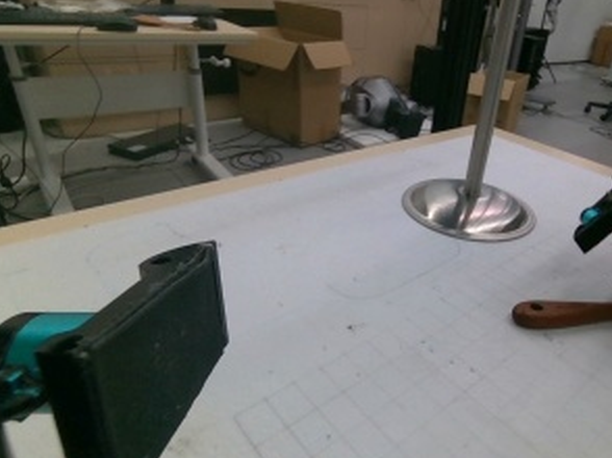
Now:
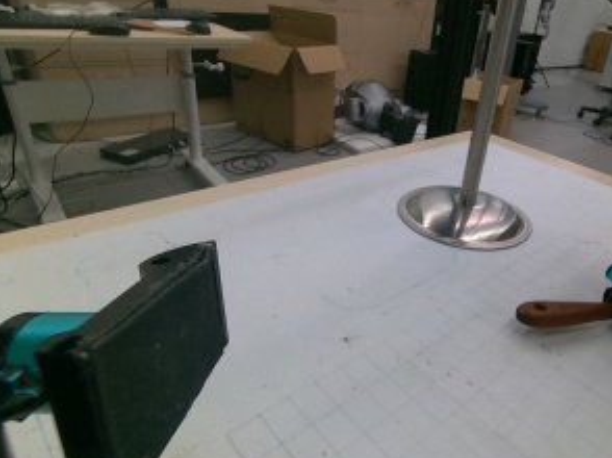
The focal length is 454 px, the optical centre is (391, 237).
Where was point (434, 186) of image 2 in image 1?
[438, 179]
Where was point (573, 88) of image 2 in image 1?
[580, 83]
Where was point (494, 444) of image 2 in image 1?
[495, 429]
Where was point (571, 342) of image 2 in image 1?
[573, 331]
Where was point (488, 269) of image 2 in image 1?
[491, 260]
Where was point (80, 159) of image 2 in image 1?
[88, 155]
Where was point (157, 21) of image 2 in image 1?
[164, 17]
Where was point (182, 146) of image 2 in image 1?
[189, 142]
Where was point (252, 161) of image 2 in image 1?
[259, 156]
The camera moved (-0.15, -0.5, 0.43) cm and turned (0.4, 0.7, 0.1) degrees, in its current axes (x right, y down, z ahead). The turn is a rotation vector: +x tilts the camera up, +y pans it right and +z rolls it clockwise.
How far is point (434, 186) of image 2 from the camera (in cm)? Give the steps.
Same point in image 1: (438, 179)
Lens distortion: small
With the camera's turn undone = (438, 179) rotated by (-0.4, -0.7, -0.1) degrees = (432, 182)
Shift in y = 182 - 186 = -4 px, too small to triangulate
Estimated depth ~ 56.4 cm
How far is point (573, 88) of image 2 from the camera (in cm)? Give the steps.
Same point in image 1: (580, 83)
Lens distortion: small
With the camera's turn undone = (580, 83) rotated by (-0.4, -0.7, -0.1) degrees = (573, 87)
Shift in y = 87 - 88 = -1 px, too small to triangulate
Estimated depth ~ 484.0 cm
